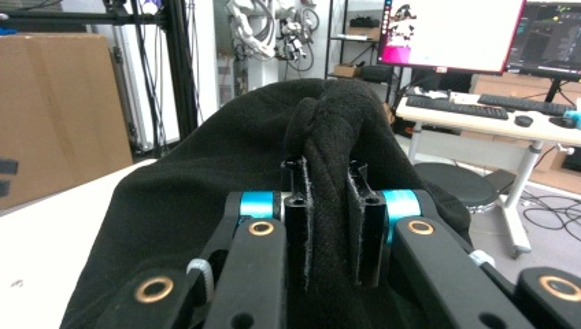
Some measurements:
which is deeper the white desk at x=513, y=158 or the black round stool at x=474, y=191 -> The white desk.
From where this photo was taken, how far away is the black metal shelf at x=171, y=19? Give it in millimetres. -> 1266 mm.
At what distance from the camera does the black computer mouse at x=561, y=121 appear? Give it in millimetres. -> 1289 mm.
